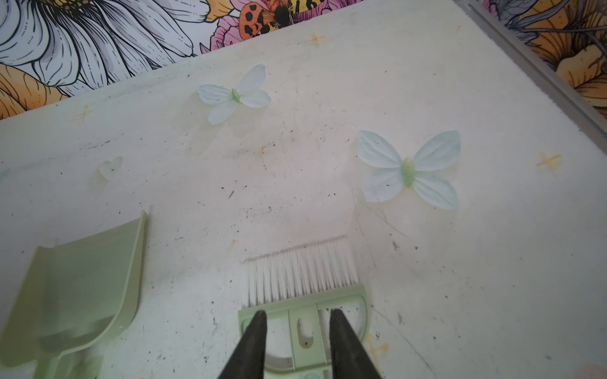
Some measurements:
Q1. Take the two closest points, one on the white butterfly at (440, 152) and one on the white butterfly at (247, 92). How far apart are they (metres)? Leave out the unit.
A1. 0.13

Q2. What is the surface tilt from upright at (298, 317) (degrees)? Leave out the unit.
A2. 89

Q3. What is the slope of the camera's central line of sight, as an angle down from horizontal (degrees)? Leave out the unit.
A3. 62

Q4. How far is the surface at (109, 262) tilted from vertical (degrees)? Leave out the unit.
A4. 90

